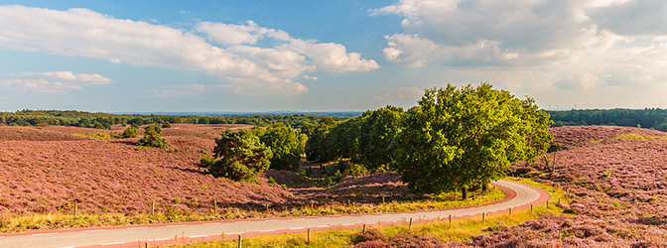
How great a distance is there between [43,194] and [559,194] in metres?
54.0

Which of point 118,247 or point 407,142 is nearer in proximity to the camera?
point 118,247

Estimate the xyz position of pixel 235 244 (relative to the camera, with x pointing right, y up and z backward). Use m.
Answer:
(-5.69, -7.02, -17.47)

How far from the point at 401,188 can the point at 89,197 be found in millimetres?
35952

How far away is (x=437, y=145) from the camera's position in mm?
29750

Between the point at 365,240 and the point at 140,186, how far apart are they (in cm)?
2612

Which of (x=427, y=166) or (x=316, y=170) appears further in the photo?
(x=316, y=170)

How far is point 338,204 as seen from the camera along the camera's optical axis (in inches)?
1296

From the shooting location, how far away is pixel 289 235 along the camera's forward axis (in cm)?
1994

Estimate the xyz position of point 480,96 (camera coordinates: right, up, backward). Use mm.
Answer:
(21284, 3941, -43312)

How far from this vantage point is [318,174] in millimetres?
73125

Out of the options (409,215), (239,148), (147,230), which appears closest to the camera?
(147,230)

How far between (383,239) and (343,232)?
3.34 m

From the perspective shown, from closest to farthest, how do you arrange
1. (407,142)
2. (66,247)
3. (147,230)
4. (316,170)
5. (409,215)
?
(66,247)
(147,230)
(409,215)
(407,142)
(316,170)

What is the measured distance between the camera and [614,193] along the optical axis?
35.5 metres

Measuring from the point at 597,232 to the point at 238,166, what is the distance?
38584 mm

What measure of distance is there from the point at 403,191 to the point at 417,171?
9414 mm

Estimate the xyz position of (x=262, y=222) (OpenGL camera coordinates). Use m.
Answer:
(-5.66, -7.88, -23.92)

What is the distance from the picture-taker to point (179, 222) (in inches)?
892

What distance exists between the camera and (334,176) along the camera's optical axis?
64.9 metres

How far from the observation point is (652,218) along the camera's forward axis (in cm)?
2125

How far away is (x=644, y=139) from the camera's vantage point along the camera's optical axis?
70.8 m
